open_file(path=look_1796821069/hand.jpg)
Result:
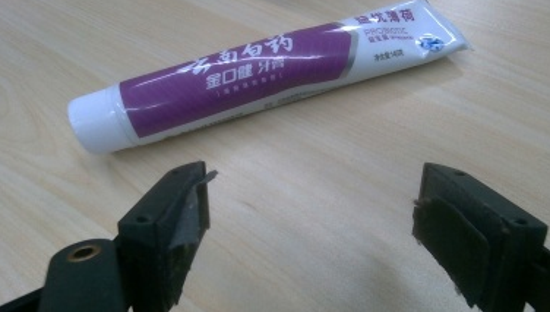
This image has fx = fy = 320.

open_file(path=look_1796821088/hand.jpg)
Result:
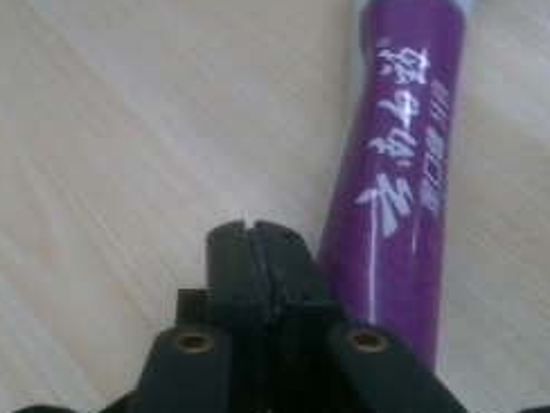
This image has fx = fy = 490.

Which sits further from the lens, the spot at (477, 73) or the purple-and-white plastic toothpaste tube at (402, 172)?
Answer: spot at (477, 73)
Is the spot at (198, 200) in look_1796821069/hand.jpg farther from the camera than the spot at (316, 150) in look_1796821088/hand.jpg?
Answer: No.
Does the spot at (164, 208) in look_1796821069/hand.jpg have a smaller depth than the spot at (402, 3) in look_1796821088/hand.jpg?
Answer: Yes.
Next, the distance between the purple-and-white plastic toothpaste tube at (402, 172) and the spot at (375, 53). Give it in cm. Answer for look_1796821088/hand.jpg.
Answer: 4.0
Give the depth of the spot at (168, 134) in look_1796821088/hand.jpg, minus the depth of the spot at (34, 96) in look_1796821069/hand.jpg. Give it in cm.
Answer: -3.8
